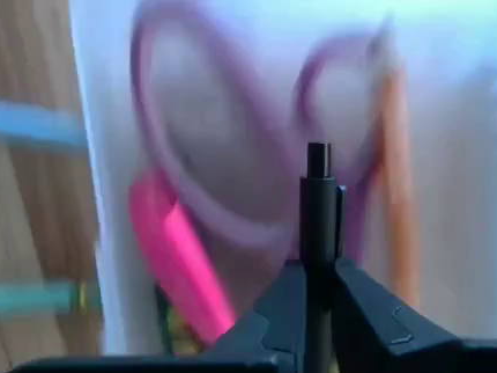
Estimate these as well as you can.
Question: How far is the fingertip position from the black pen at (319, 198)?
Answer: 2.4 centimetres

